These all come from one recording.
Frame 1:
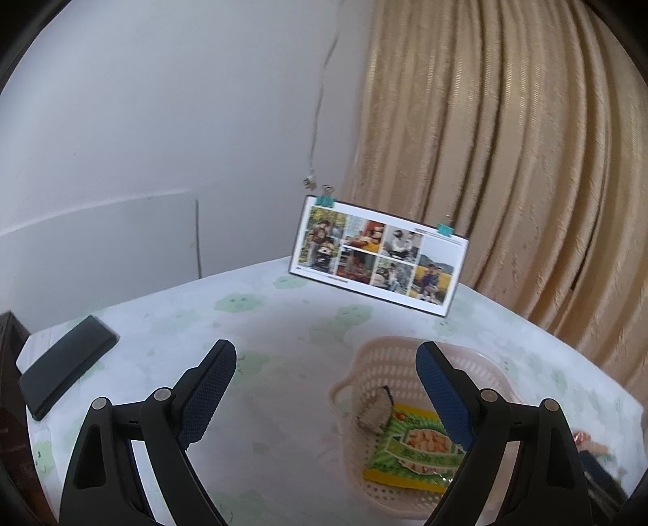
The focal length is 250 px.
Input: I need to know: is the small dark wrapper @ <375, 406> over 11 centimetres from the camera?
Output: Yes.
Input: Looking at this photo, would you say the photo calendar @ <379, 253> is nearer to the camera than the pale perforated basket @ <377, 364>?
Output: No.
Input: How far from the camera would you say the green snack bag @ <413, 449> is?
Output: 16.8 centimetres.
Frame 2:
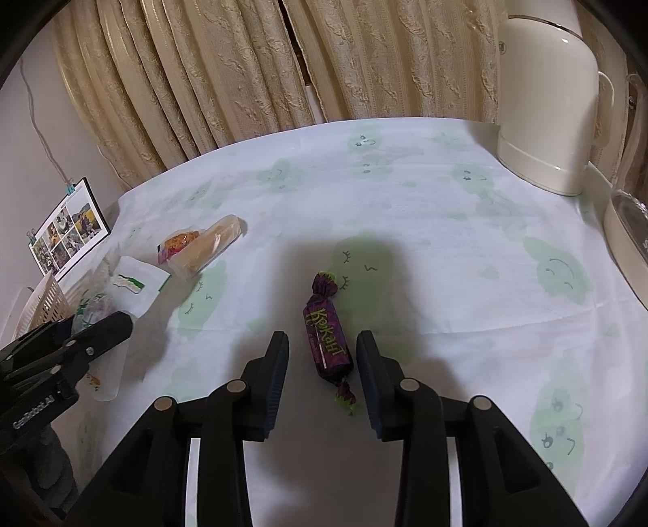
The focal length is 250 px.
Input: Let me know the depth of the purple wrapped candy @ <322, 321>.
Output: 12.9 centimetres.
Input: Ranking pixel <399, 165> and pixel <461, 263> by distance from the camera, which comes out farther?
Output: Pixel <399, 165>.
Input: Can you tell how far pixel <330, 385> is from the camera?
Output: 11.8 centimetres.
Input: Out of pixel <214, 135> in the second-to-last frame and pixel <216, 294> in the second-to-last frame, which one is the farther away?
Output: Pixel <214, 135> in the second-to-last frame.
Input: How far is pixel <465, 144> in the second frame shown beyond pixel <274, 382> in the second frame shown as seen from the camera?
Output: 17.2 centimetres.
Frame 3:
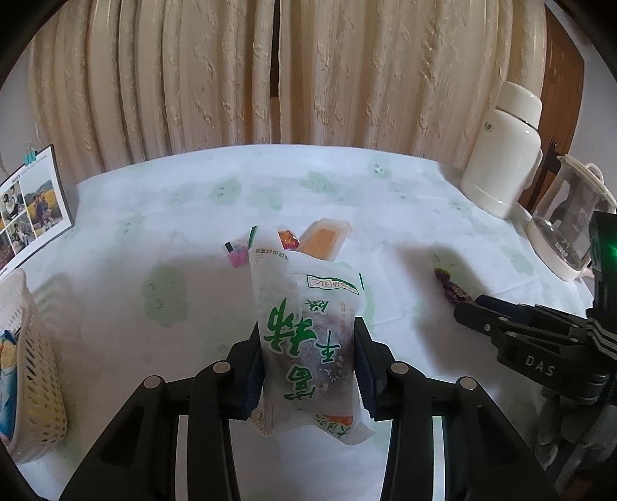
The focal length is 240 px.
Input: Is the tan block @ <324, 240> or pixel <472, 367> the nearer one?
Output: Pixel <472, 367>.
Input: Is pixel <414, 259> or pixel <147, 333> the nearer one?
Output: Pixel <147, 333>.
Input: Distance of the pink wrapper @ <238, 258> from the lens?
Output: 20.4 centimetres.
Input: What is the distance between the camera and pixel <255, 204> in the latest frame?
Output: 27.0 centimetres.
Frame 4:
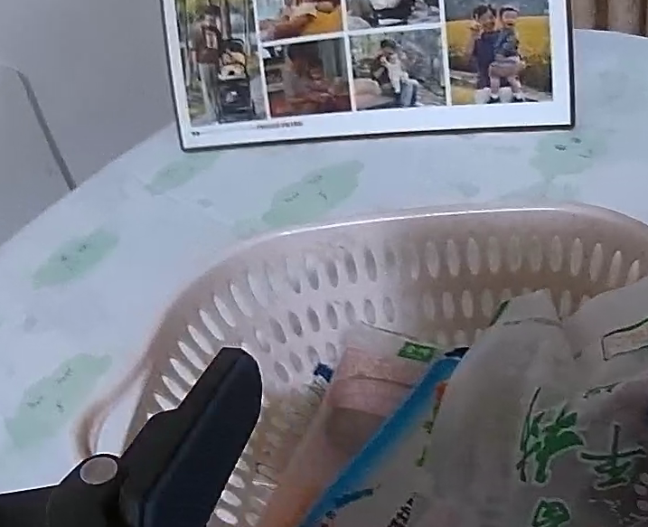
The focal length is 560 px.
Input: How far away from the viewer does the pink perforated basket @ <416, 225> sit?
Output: 18.1 centimetres.
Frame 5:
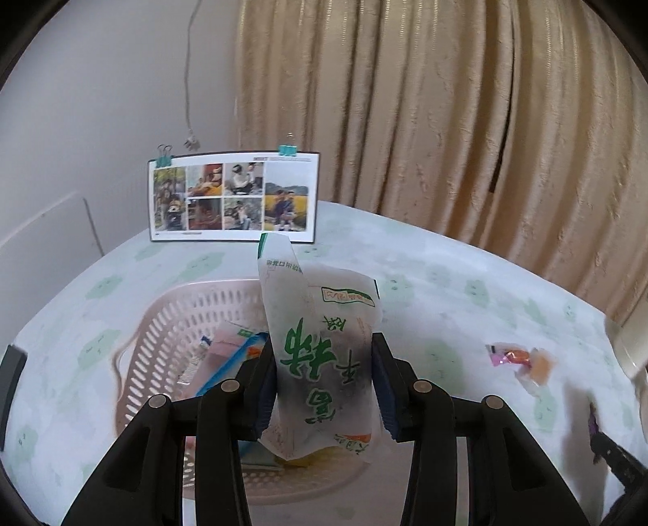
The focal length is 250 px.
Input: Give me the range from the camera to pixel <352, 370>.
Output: 9.9 centimetres.
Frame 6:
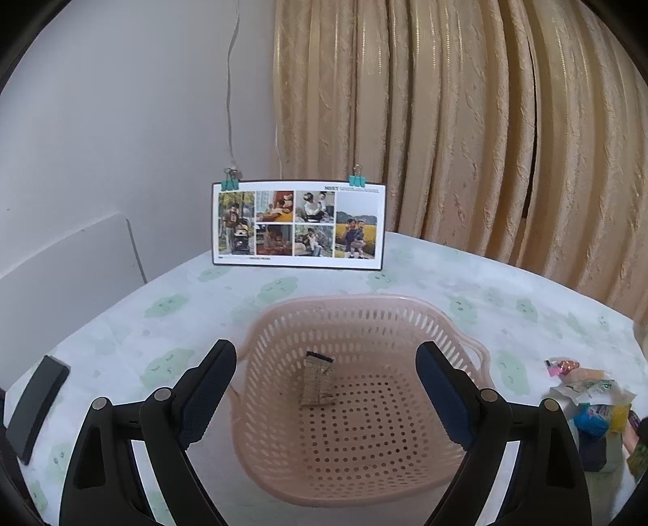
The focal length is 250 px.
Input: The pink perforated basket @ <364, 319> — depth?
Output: 22.2 centimetres.
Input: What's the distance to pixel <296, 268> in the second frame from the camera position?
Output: 17.6 centimetres.
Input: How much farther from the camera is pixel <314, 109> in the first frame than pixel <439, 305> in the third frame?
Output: 65.7 centimetres.
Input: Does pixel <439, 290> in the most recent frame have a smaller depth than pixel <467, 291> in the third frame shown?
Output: No.
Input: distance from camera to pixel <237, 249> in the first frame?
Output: 90.2 centimetres.
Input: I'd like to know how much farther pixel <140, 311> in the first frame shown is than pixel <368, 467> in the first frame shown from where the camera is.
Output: 11.5 centimetres.
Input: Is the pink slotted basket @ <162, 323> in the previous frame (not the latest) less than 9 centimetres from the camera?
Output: No.
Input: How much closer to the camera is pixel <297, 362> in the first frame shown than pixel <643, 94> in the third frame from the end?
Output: 6.2 centimetres.
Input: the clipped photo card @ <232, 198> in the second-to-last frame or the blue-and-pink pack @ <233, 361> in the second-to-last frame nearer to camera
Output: The blue-and-pink pack.
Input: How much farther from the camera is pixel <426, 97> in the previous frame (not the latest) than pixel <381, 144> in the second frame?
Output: 35.9 centimetres.
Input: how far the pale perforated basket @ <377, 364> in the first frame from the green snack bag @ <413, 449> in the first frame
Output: 9.1 centimetres.
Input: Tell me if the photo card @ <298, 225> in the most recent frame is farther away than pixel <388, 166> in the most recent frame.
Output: No.
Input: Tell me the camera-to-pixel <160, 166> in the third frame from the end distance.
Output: 41.8 centimetres.
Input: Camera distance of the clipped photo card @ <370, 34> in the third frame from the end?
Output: 34.3 centimetres.
